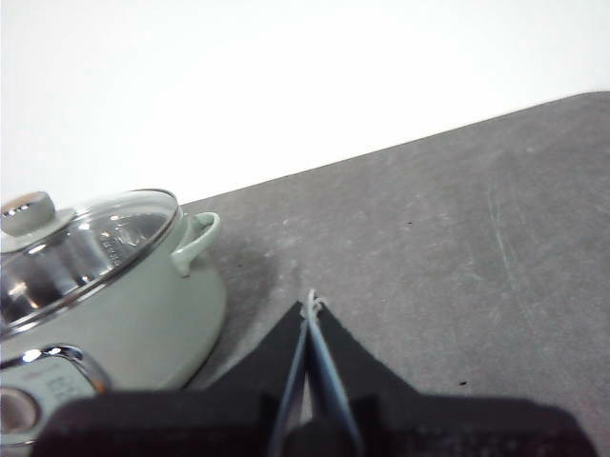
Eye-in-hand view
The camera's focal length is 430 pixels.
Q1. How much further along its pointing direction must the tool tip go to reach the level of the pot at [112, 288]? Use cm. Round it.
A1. 18 centimetres

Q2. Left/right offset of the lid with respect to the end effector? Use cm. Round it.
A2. left 23 centimetres

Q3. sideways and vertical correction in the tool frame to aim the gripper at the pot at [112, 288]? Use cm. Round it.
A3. left 15 centimetres; down 9 centimetres

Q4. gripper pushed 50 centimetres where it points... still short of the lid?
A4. no

